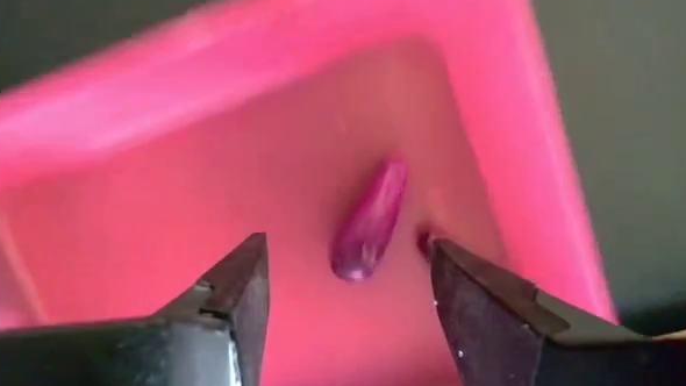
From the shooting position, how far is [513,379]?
0.215ft

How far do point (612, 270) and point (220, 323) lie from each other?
17.1cm

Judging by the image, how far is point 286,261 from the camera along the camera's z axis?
18.2cm

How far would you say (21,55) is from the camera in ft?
0.60

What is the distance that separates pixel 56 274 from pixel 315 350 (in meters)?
0.14

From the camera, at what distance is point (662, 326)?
16.4cm

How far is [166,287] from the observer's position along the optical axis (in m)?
0.19

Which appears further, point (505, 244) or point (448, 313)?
point (505, 244)

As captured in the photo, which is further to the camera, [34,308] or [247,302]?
[34,308]

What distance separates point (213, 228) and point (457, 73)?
0.432 ft

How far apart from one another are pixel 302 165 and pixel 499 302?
0.386 ft

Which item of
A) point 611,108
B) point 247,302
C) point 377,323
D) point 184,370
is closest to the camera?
point 184,370

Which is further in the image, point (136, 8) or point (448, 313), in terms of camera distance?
point (136, 8)

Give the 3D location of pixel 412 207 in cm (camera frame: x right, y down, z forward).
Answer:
(3.1, 0.6, 17.0)

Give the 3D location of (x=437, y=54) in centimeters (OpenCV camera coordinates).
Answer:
(4.0, -5.8, 15.8)

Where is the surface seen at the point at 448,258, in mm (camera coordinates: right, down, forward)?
(25, 16, 91)

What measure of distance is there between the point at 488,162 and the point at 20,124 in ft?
0.59

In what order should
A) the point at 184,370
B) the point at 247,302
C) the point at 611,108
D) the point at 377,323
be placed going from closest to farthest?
the point at 184,370 → the point at 247,302 → the point at 611,108 → the point at 377,323

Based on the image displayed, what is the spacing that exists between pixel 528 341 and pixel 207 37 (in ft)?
0.38

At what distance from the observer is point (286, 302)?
186 mm

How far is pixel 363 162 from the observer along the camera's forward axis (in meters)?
0.17

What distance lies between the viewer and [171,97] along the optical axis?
15.7cm

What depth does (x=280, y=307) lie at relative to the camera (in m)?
0.19
